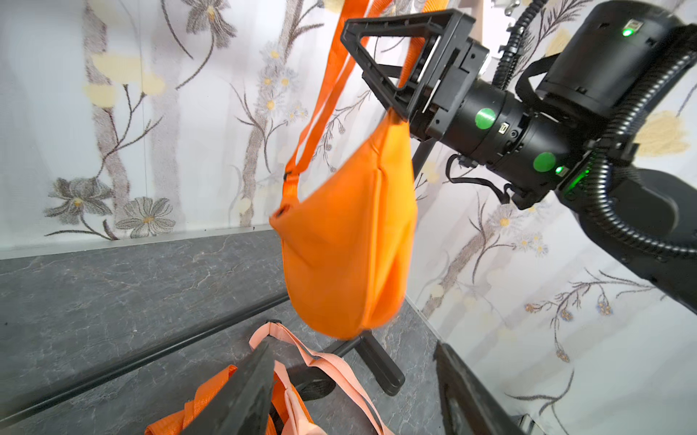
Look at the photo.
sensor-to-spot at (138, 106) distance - 42.2 centimeters
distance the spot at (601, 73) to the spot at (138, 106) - 60.2 centimeters
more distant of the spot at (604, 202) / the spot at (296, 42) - the spot at (296, 42)
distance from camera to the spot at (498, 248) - 58.0 centimeters
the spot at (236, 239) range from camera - 61.3 centimeters
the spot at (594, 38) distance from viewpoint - 15.7 centimeters
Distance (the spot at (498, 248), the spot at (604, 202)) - 47.0 centimeters
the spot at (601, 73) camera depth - 15.5 centimeters
